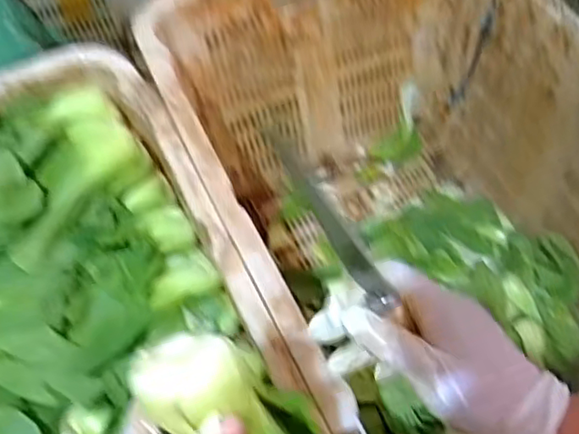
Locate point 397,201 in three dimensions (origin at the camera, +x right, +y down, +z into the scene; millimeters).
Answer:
(182, -20, 1006)

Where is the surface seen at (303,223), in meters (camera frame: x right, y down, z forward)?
(0.027, 0.016, 0.998)

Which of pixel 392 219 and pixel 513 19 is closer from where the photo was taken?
pixel 513 19

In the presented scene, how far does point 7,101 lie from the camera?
29.37 inches

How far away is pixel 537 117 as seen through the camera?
2.694 feet

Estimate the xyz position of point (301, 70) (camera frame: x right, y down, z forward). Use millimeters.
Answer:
(24, -210, 953)

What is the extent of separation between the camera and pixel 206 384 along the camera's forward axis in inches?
11.29

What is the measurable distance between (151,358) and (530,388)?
0.622 feet

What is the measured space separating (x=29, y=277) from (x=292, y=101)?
1.578 ft

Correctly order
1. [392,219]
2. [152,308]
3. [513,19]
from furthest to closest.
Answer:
[392,219] > [513,19] > [152,308]

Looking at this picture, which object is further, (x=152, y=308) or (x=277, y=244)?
(x=277, y=244)

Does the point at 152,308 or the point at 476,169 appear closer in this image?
the point at 152,308

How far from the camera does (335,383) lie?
1.599ft

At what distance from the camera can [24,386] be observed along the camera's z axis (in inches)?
26.28

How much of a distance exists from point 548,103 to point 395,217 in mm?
275

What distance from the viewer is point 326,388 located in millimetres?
487

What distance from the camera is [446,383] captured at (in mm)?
293

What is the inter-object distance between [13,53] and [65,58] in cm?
20.7

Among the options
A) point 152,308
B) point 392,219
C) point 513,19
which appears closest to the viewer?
point 152,308

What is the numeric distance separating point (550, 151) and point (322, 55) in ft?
1.190

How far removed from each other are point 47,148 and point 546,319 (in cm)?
64.6

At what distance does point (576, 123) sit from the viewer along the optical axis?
2.441 ft

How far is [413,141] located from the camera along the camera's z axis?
104.3cm
